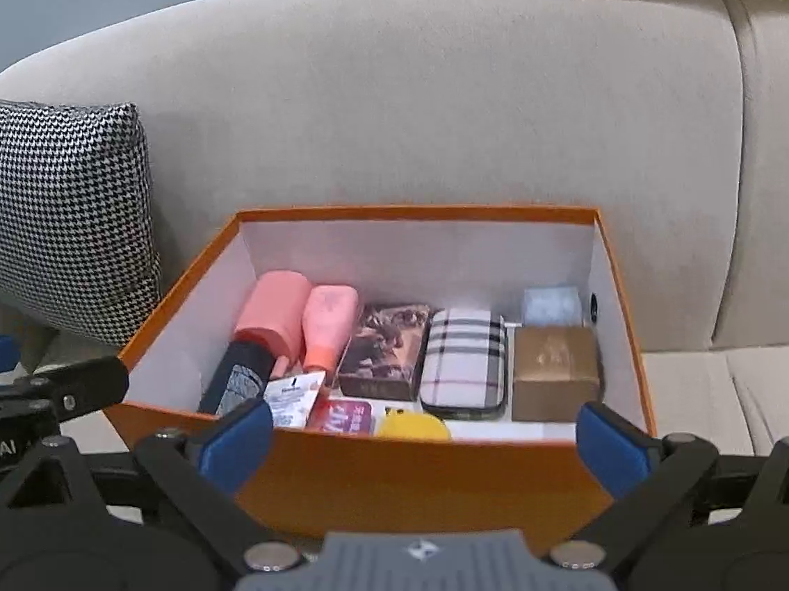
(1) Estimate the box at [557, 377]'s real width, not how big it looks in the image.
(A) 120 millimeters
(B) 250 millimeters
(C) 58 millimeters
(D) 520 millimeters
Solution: C
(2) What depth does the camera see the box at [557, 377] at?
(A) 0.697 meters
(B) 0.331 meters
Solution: B
